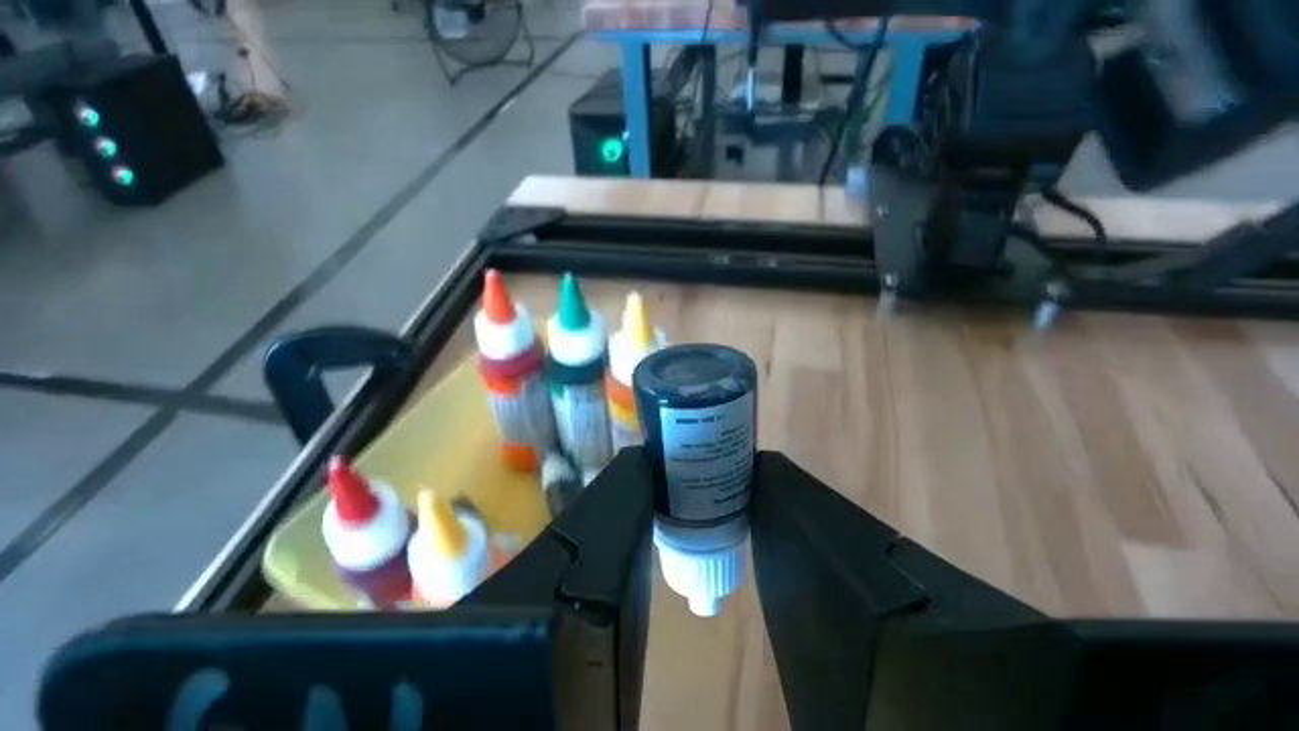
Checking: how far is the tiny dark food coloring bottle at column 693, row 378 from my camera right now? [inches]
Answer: 3.8 inches.
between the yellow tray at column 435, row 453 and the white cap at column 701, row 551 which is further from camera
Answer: The yellow tray.
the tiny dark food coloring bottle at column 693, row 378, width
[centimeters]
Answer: 1.7 centimeters.
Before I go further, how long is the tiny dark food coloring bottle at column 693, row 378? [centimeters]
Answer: 2.7 centimeters.
